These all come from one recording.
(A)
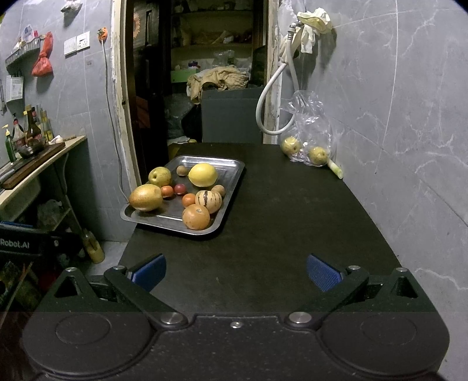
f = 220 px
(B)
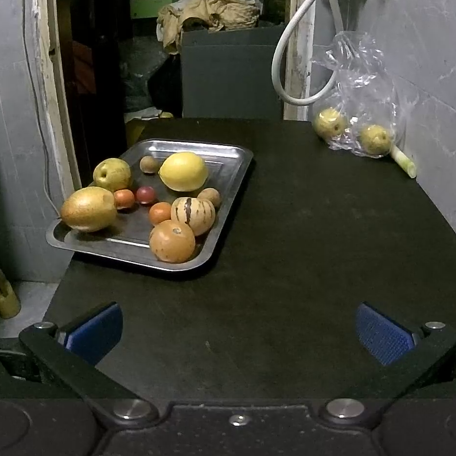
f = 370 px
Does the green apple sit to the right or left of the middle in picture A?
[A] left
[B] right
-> [A]
